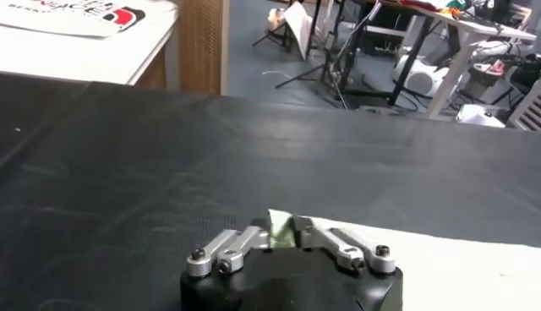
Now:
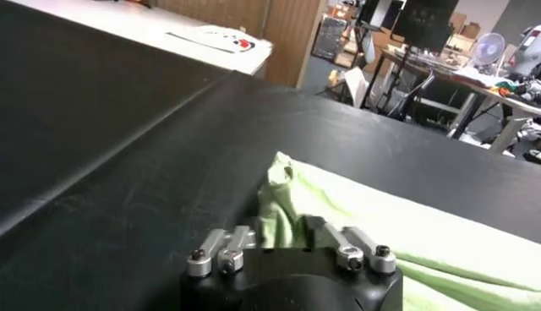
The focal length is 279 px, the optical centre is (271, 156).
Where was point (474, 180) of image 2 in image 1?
[494, 217]
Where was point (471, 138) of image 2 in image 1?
[420, 63]
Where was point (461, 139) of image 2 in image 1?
[412, 68]
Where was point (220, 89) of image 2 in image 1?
[45, 150]
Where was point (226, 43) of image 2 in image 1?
[91, 23]
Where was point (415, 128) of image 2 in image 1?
[387, 119]
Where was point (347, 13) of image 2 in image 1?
out of view
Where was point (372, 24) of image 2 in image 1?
out of view
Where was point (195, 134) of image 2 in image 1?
out of view
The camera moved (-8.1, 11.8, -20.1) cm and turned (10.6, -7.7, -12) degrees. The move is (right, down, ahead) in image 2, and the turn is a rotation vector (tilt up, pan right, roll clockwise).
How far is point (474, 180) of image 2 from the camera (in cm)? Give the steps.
Same point in image 1: (494, 217)
Lens distortion: small
Corrected for the turn = (494, 217) rotated by (-10.6, 7.7, 12) degrees = (558, 348)
Disparity in y = 348 - 180 = 168 px
Pixels from centre = 348 - 156 = 192 px
Depth = (focal length * move down - pixels from centre * move ahead) / disparity = (279 * 11.8 - 192 * (-20.1)) / 168 = (3292.2 - (-3859.2)) / 168 = 7151.4 / 168 = 42.6 cm
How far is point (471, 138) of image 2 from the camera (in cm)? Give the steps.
Same point in image 1: (420, 63)
Lens distortion: small
Corrected for the turn = (420, 63) rotated by (-10.6, 7.7, 12) degrees = (478, 150)
Disparity in y = 150 - 138 = 12 px
Pixels from centre = 150 - 156 = -6 px
Depth = (focal length * move down - pixels from centre * move ahead) / disparity = (279 * 11.8 - (-6) * (-20.1)) / 12 = (3292.2 - 120.6) / 12 = 3171.6 / 12 = 264.3 cm
